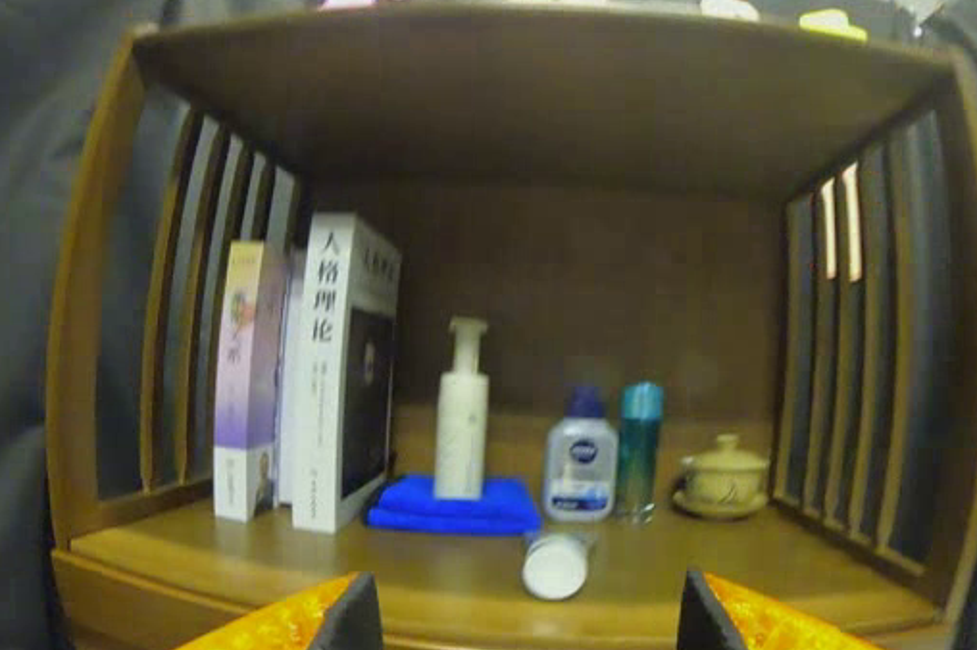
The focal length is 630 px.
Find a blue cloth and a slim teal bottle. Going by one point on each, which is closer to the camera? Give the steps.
Blue cloth: at (495, 514), depth ≈ 47.7 cm
Slim teal bottle: at (639, 402), depth ≈ 53.9 cm
Depths: 47.7 < 53.9
Closer: blue cloth
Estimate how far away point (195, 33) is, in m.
0.317
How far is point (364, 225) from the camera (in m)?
0.470
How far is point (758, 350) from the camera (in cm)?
64.5
